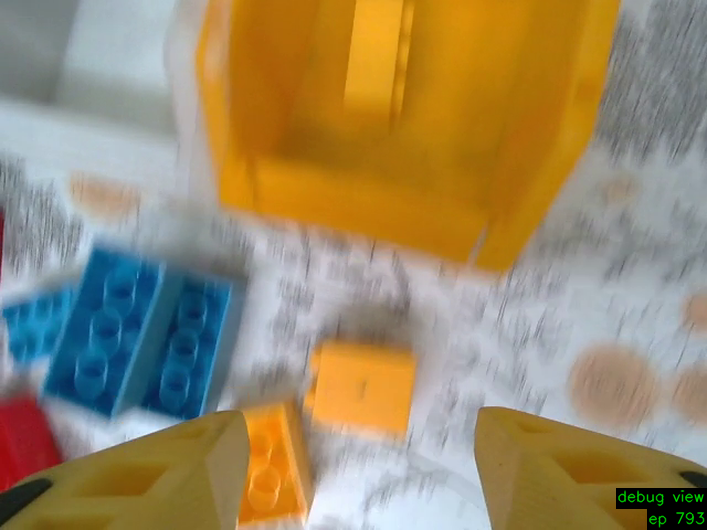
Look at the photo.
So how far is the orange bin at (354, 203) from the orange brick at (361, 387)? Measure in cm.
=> That's roughly 7.2 centimeters.
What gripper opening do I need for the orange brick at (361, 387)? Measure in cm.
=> Probably around 4.0 centimeters.
